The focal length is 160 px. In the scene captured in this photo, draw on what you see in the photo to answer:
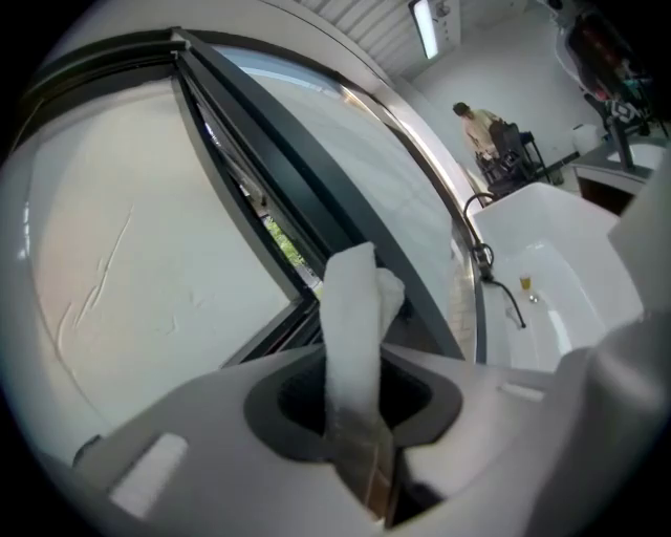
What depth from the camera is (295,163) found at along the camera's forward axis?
0.143 metres

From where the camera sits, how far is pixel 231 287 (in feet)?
0.654

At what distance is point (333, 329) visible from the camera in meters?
0.099

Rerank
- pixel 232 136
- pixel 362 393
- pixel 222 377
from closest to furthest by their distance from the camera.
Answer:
1. pixel 222 377
2. pixel 362 393
3. pixel 232 136

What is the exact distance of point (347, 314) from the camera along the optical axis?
0.334 ft

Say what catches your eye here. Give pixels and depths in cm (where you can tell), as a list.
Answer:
- cloth (354, 325): 9.8 cm
- person (481, 124)

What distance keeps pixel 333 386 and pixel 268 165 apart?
0.197 meters

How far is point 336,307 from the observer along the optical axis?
0.105m

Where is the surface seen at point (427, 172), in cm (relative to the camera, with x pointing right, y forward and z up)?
(84.8, 129.0, 91.4)

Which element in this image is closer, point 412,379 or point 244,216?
point 412,379

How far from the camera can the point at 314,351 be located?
0.091 metres

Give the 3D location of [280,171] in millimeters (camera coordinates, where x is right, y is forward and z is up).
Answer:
(-60, 140, 96)

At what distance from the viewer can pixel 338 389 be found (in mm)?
86

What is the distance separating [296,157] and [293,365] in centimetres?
17.9

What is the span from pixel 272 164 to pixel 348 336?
0.559 feet

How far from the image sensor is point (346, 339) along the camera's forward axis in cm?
9.6
